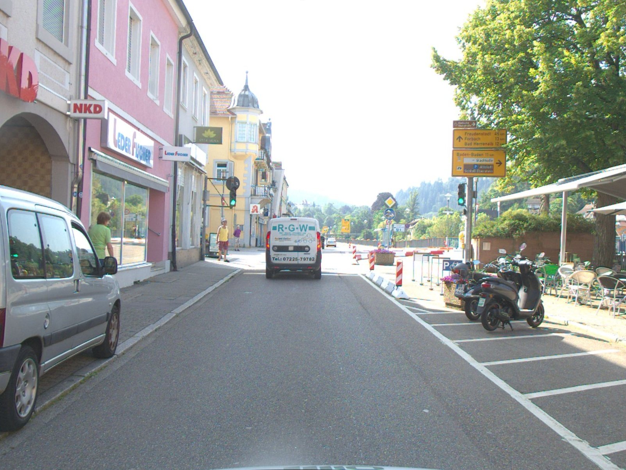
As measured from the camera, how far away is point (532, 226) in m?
26.2

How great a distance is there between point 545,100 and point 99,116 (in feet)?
46.8

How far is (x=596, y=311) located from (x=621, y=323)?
2106 mm

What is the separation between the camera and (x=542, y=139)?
65.4 ft

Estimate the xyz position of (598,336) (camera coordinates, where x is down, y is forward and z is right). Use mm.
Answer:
(1523, 10058, 4491)

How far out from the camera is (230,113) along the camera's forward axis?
52.1 metres

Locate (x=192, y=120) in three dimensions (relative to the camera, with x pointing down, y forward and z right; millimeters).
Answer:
(-4102, 23551, -4527)

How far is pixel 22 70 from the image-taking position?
8.63 m

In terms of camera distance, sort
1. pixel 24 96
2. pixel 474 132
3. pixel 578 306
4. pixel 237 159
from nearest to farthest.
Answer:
pixel 24 96 → pixel 578 306 → pixel 474 132 → pixel 237 159

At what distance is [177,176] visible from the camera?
68.7 feet

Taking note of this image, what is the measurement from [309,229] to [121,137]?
706 cm

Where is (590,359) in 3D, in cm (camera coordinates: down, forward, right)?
(150, 808, 351)

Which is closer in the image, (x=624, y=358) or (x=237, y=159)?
(x=624, y=358)

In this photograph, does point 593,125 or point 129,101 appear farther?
point 593,125

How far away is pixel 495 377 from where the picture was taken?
6.85m

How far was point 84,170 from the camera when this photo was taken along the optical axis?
11972mm

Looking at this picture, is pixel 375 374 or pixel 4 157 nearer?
pixel 375 374

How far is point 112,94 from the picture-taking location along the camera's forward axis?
44.1 ft

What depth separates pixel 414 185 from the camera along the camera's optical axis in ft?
108

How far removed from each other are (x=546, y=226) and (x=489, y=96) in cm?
562

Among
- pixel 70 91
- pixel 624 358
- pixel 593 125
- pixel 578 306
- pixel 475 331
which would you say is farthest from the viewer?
pixel 593 125

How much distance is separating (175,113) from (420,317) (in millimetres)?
12091

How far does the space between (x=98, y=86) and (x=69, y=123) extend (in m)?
1.72
